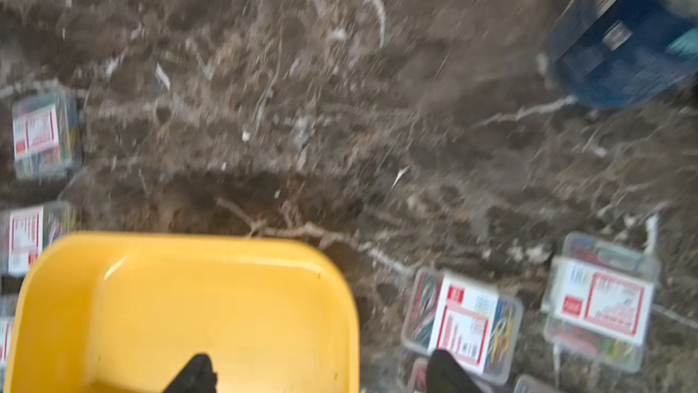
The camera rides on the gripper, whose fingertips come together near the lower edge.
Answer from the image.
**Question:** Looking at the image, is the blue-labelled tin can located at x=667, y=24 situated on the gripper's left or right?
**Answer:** right

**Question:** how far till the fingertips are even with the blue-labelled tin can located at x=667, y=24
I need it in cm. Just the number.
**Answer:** 12.6

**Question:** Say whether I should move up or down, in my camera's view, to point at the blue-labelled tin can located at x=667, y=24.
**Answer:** up

